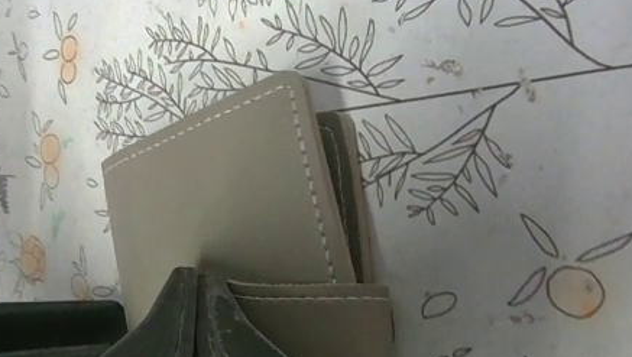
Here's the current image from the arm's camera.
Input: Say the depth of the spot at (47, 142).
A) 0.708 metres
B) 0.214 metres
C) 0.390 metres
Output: B
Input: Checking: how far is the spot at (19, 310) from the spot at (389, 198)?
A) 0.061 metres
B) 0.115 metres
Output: B
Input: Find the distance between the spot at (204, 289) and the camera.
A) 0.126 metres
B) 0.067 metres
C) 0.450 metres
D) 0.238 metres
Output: A
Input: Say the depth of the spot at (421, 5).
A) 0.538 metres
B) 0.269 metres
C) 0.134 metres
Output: C
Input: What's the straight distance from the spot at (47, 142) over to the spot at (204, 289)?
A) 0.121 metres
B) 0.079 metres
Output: A
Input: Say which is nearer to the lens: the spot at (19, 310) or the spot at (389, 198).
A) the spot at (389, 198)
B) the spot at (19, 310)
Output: A
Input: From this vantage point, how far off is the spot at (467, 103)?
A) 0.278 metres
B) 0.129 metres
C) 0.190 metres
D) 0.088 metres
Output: B
